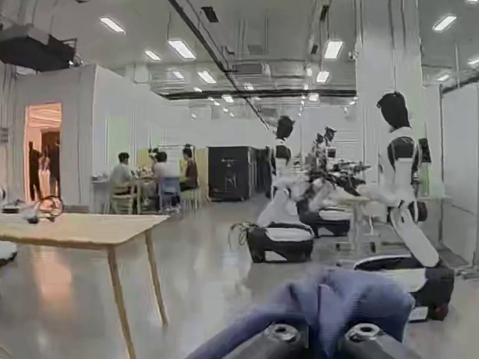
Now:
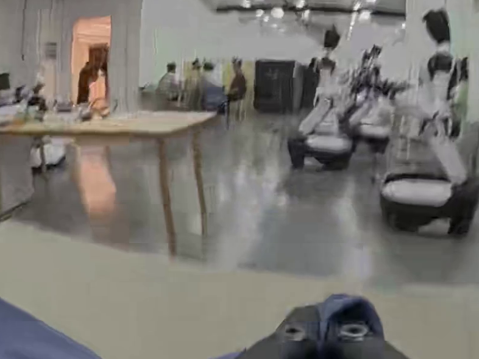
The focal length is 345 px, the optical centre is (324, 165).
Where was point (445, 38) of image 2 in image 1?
[404, 122]
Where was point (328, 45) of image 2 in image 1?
[282, 134]
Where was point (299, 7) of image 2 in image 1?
[249, 91]
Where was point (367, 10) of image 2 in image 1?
[315, 92]
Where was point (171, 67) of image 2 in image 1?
[123, 157]
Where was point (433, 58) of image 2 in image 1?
[393, 144]
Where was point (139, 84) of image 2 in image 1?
[92, 174]
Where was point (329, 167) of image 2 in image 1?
[292, 260]
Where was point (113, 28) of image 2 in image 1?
[65, 116]
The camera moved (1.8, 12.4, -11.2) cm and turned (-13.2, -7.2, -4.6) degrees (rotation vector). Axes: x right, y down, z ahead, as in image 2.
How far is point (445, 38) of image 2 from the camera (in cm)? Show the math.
Same point in image 1: (404, 122)
Lens distortion: too large to triangulate
Depth by eye ≈ 218.6 cm
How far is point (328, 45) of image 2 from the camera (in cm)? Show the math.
Same point in image 1: (282, 134)
Lens distortion: too large to triangulate
Depth by eye ≈ 360.3 cm
